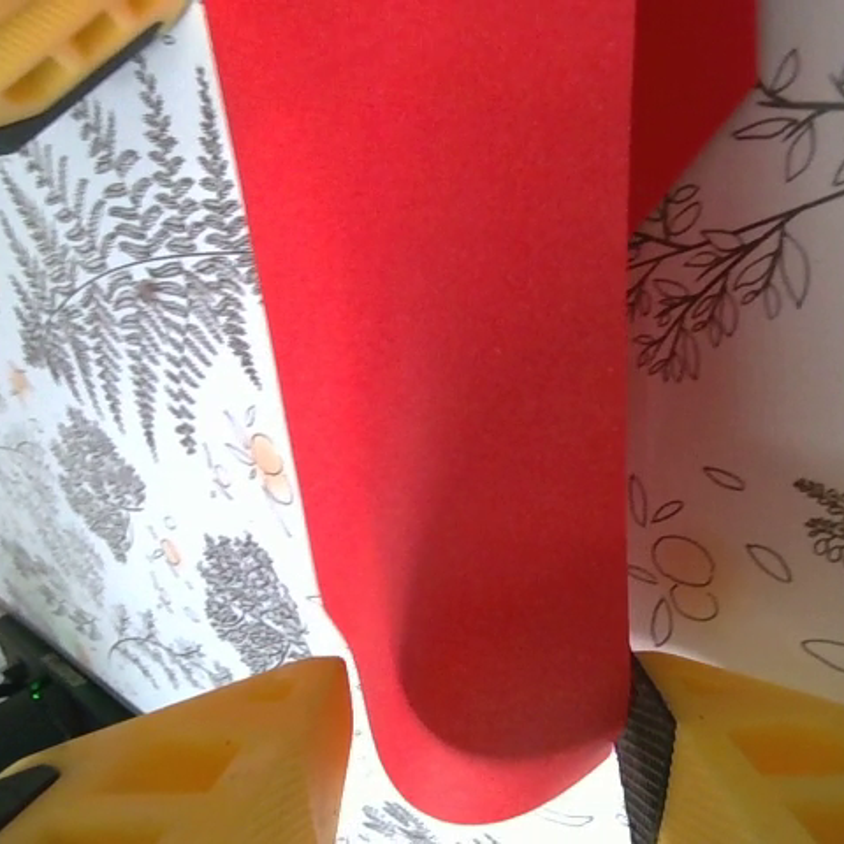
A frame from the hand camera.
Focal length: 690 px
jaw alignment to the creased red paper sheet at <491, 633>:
0.000 metres right, 0.014 metres up
